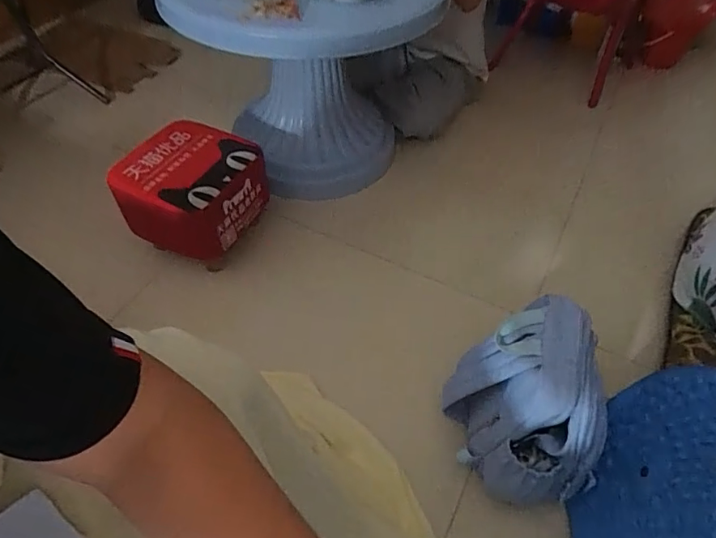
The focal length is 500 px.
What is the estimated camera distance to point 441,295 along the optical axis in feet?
3.787

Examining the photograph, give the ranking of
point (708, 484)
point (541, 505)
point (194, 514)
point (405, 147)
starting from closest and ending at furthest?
point (194, 514) → point (708, 484) → point (541, 505) → point (405, 147)

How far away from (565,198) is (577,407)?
3.198 feet

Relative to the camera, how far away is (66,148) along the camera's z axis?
179.2 centimetres

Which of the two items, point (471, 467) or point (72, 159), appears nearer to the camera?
point (471, 467)

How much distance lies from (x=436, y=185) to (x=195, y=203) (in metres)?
0.868

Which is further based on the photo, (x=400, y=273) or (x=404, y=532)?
(x=400, y=273)

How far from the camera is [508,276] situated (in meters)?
1.729

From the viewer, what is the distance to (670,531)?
0.669m

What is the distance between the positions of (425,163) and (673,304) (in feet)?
2.627

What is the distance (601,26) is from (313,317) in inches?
65.43

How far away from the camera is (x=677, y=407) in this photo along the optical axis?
0.738 meters

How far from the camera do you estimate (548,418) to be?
704 millimetres

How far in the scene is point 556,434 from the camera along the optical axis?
745 millimetres

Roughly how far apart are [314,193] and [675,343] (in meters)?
0.913

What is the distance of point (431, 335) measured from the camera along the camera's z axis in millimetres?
1176

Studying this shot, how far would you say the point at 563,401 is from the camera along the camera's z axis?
2.311 feet

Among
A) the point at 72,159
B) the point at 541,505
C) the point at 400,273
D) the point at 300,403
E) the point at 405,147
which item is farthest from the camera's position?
the point at 72,159

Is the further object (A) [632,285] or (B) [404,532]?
(A) [632,285]

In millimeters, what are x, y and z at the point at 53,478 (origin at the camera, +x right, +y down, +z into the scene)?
(-252, 173, 409)

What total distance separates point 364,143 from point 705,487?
1020mm

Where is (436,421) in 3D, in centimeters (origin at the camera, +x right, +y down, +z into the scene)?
(18.2, 35.2, 114.2)

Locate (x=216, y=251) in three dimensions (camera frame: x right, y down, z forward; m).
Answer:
(-0.313, -0.039, 1.096)
